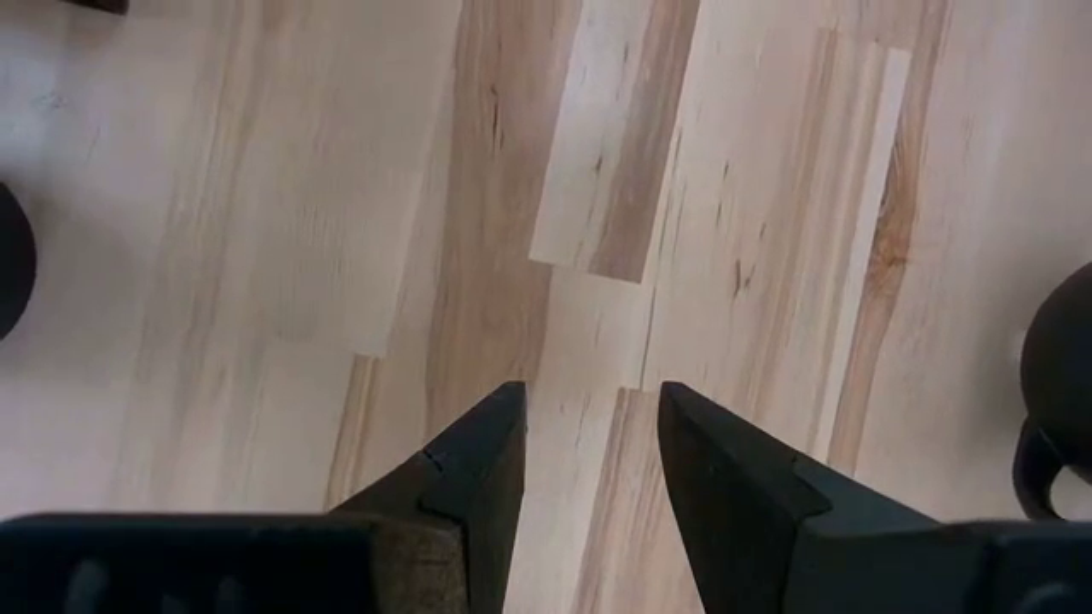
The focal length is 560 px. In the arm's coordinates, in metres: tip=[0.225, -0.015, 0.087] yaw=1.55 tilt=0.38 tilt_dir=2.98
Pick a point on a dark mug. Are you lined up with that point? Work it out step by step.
Dark mug: pixel (1055, 364)
Going straight down, the gripper lands at: (562, 369)
Error right in the image ≈ 0.171 m
Error up in the image ≈ 0.002 m
Image right, in the arm's axes = (cos(yaw), sin(yaw)) = (cos(1.55), sin(1.55)) = (0.021, 1.000)
Image up, in the arm's axes = (-sin(yaw), cos(yaw)) = (-1.000, 0.021)
Move = error right × image right + error up × image up = 0.171 × (0.021, 1.000) + 0.002 × (-1.000, 0.021) = (0.002, 0.171) m
Target = tip + move = (0.225, -0.015) + (0.002, 0.171) = (0.227, 0.156) m
Length of the move = √(0.002² + 0.171²) = 0.171 m
Lined up (within 0.02 m)? 0.171 ≥ 0.02, so no
